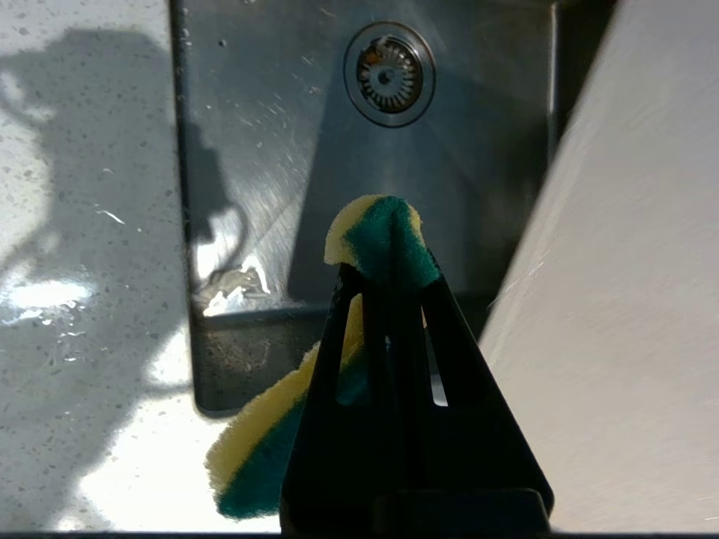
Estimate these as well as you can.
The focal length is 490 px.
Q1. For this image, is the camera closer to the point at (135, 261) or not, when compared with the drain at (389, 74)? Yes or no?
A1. yes

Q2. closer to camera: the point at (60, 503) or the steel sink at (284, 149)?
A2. The point at (60, 503) is closer to the camera.

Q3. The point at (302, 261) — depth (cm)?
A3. Close to 53.1 centimeters.

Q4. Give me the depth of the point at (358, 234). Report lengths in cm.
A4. That's 12.2 centimeters.

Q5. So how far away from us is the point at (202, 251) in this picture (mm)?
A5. Roughly 495 millimeters from the viewpoint.

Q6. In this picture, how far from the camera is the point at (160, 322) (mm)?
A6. It's roughly 288 millimeters from the lens.

